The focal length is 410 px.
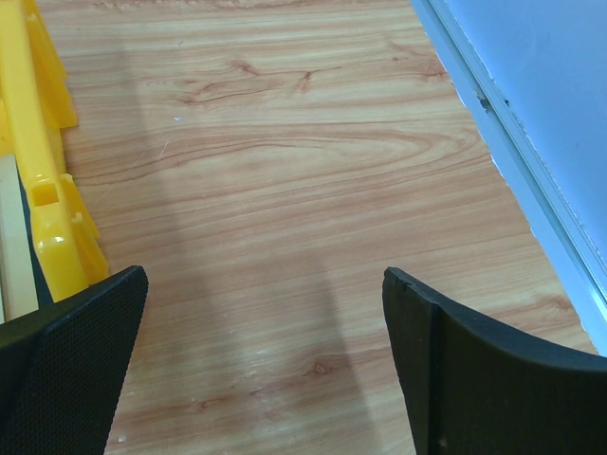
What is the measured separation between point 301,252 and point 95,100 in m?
0.144

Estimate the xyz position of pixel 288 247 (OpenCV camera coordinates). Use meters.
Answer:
(-0.008, 0.010, 0.209)

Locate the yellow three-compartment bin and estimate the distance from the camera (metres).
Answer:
(38, 142), 0.122 metres

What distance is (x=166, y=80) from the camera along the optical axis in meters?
0.237

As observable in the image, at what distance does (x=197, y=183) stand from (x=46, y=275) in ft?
0.343

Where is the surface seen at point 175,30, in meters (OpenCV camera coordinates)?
(-0.082, -0.126, 0.254)

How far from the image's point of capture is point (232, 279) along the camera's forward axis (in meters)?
0.197

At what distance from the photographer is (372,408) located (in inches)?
7.31

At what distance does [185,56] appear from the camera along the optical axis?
0.247m

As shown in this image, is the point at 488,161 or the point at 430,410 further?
the point at 488,161

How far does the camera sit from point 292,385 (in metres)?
0.182

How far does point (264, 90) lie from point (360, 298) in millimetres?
137

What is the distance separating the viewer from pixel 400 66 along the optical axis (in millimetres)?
281

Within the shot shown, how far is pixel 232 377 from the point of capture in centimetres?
17.8

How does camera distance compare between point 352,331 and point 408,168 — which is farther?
point 408,168

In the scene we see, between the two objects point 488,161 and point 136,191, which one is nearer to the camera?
point 136,191

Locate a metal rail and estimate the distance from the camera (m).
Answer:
[536,190], 0.312 m

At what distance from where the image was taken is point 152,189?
0.679 ft

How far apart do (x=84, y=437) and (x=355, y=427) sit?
0.383 ft
